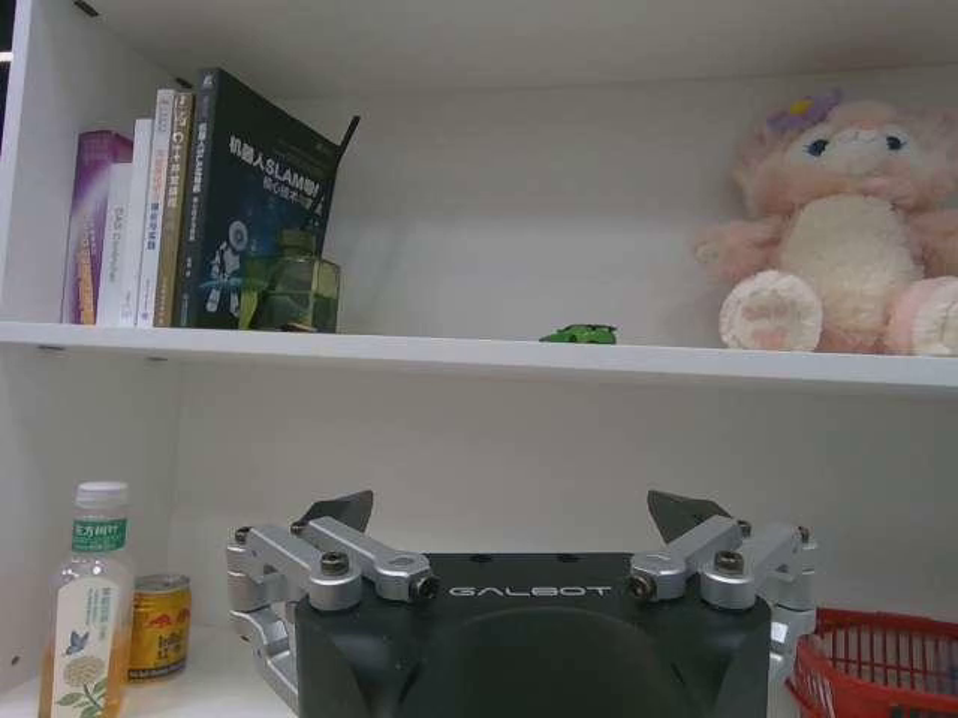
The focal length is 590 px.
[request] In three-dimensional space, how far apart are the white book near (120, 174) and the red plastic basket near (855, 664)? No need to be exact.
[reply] ~85 centimetres
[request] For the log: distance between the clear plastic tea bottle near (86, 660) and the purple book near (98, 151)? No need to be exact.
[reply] ~47 centimetres
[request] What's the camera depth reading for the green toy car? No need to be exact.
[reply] ~47 centimetres
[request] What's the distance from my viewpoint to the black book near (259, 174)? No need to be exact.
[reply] ~60 centimetres
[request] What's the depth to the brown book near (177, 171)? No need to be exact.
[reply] ~55 centimetres
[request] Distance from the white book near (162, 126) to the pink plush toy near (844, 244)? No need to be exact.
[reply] ~62 centimetres
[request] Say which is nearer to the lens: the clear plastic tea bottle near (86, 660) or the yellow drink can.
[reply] The clear plastic tea bottle
